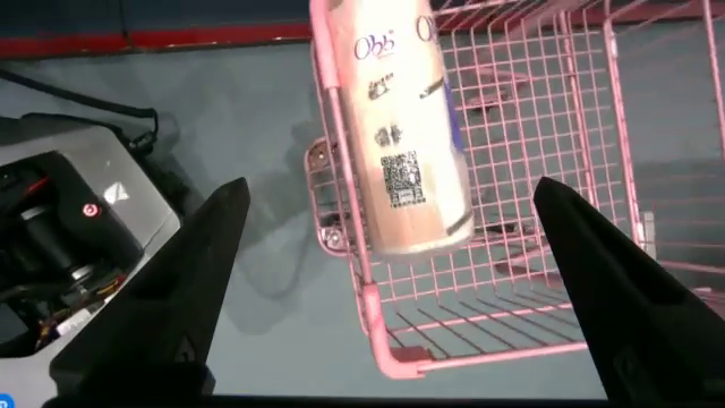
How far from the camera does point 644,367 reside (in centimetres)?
7.3

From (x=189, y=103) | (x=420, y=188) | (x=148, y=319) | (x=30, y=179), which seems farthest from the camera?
(x=189, y=103)

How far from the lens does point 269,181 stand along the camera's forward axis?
0.987 meters

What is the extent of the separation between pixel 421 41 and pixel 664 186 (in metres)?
1.258

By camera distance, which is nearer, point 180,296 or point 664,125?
point 180,296

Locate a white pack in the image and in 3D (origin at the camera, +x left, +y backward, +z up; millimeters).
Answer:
(408, 136), at (-35, -264, 48)

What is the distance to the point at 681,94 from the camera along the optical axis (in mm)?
1110

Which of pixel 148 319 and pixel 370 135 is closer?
pixel 148 319

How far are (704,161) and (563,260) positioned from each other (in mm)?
1448

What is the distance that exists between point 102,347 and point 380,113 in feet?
0.755

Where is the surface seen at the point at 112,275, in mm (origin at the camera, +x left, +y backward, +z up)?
(523, -791, -153)

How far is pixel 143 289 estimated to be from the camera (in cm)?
8.1

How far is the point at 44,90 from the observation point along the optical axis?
86.6 cm

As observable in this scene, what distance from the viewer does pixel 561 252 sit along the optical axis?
113 mm

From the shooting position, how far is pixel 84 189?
718 mm

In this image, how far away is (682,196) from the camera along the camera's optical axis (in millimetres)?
1152

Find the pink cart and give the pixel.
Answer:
(340, 193)

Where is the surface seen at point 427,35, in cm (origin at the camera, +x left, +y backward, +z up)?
(-5.1, -27.3, 12.4)

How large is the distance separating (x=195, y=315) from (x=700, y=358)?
0.099 m
